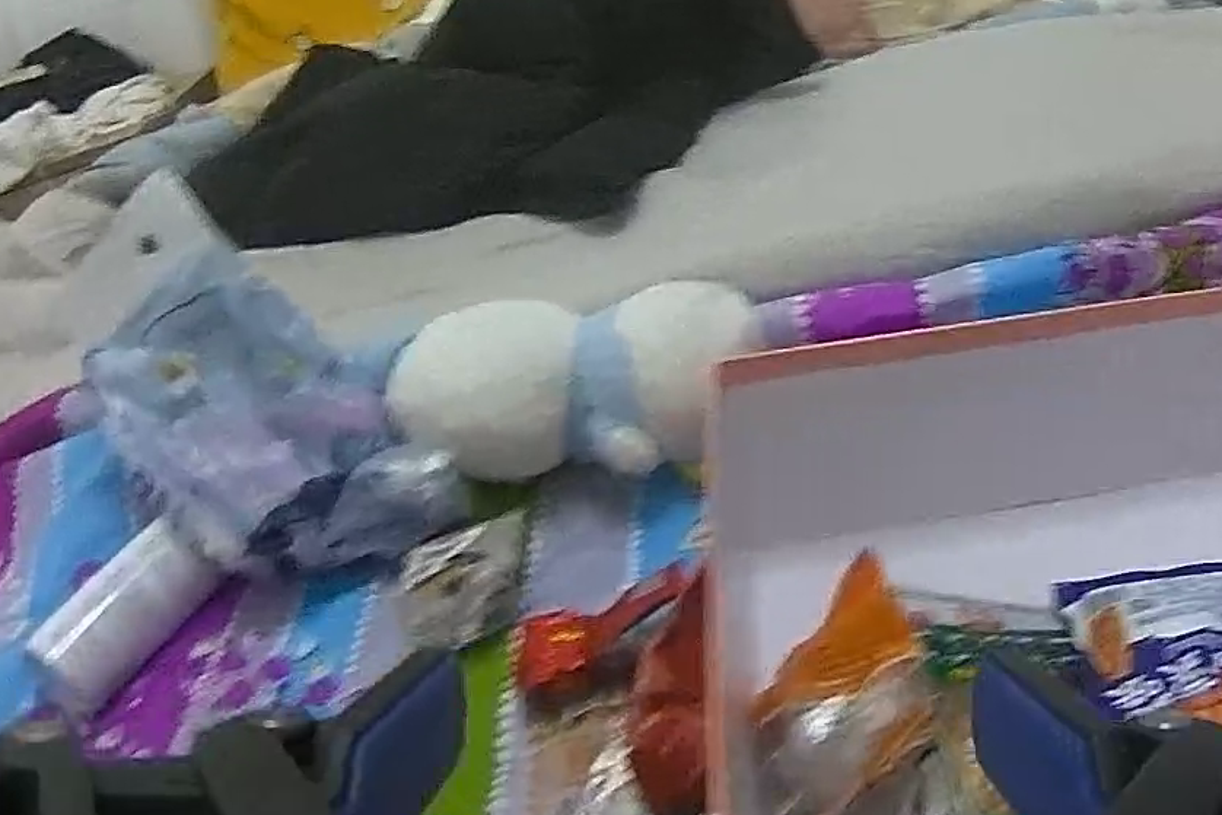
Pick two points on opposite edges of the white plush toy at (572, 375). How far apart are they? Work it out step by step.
Physical size ≈ 8.8 cm
Opposite edges: (565, 310), (581, 458)
Size in pixels = √((581 - 565)² + (458 - 310)²) = 149 px
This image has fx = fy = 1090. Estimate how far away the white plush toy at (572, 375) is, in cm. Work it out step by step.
Depth = focal length · physical size / size in pixels = 1090 · 8.8 / 149 = 64.4 cm
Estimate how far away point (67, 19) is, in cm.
190.0
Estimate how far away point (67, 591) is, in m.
0.63
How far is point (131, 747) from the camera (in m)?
0.51
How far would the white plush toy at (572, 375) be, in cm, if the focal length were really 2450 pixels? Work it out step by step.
Depth = focal length · physical size / size in pixels = 2450 · 8.8 / 149 = 144.7 cm
